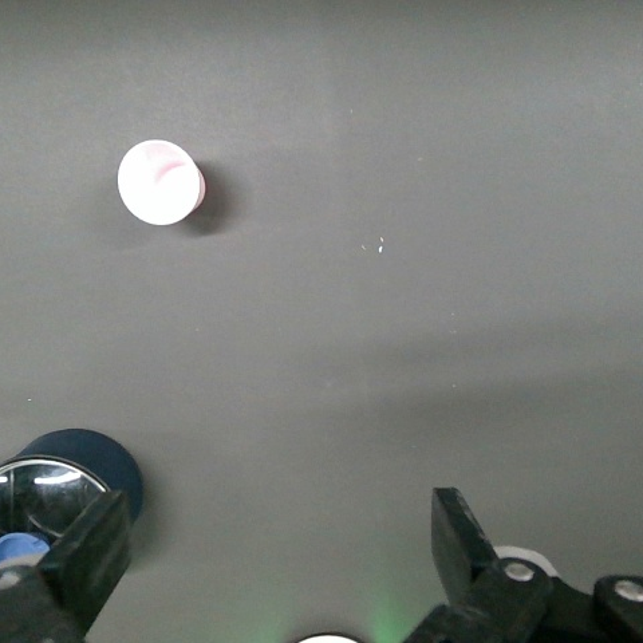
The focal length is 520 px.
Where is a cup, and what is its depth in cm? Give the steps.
Location: (161, 182)
Opposite edges: (127, 152), (189, 213)
Span in pixels = sqrt((189 - 127)**2 + (213 - 152)**2) = 87 px
Actual span ~ 8.1 cm
Distance = focal length * actual span / span in pixels = 520 * 8.1 / 87 = 48.4 cm
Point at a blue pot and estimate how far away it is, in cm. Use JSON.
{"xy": [56, 489], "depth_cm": 55.7}
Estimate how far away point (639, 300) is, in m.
0.592
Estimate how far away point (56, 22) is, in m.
0.525
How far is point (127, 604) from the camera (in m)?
0.676
